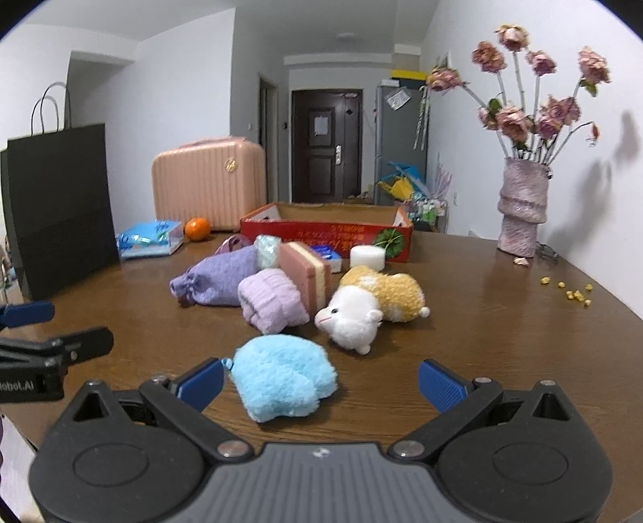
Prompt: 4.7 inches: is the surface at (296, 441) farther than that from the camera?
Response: yes

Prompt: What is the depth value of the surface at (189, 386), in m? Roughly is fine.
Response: 0.10 meters

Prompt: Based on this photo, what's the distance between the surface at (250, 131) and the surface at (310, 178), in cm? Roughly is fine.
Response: 186 centimeters

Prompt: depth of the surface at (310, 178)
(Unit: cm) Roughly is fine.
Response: 484 centimeters

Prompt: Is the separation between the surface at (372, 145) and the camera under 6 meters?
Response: yes

